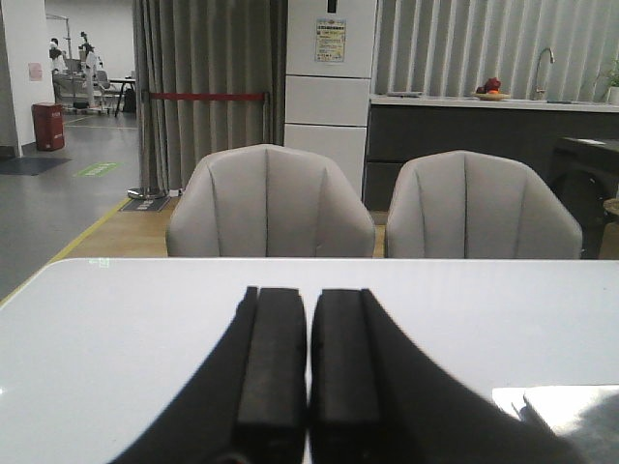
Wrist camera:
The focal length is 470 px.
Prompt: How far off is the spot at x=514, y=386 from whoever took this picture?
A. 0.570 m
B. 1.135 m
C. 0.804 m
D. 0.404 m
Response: A

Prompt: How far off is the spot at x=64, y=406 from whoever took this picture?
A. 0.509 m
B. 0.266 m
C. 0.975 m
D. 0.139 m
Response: A

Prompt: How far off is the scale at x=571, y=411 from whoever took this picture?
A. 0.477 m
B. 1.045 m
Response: A

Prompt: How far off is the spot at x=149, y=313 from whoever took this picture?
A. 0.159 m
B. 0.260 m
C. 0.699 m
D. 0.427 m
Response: C

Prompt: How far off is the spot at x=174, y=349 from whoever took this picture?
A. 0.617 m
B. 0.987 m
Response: A

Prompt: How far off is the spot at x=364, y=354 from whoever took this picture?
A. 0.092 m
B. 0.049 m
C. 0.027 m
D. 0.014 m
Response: A

